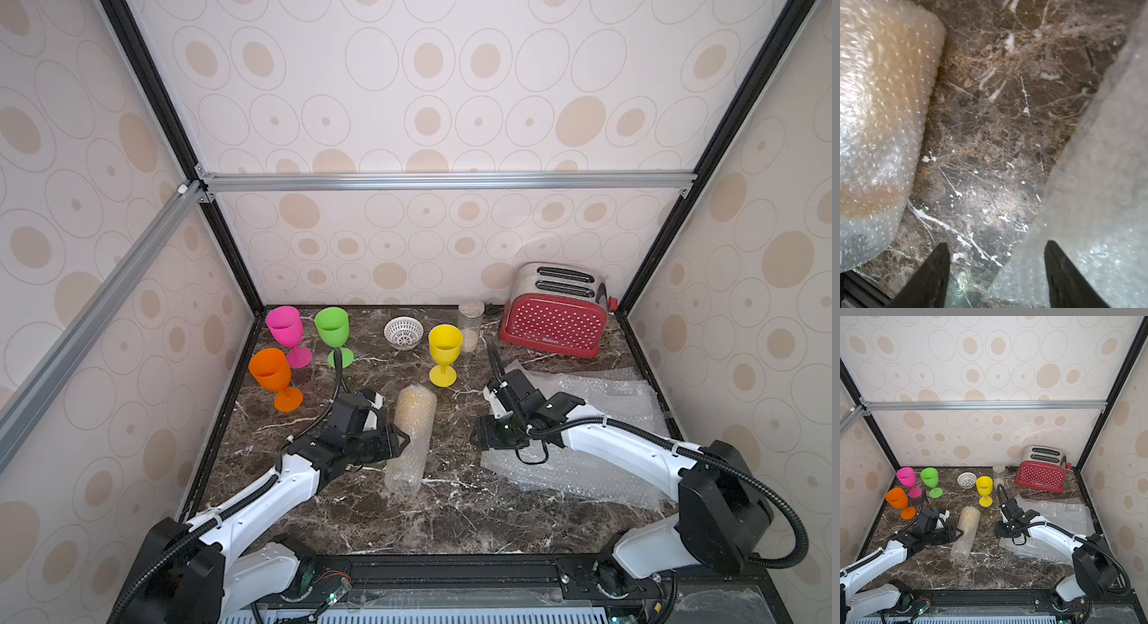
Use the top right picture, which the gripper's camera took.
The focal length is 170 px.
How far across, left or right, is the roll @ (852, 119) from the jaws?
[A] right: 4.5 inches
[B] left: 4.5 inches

B

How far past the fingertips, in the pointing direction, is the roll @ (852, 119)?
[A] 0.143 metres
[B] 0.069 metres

B

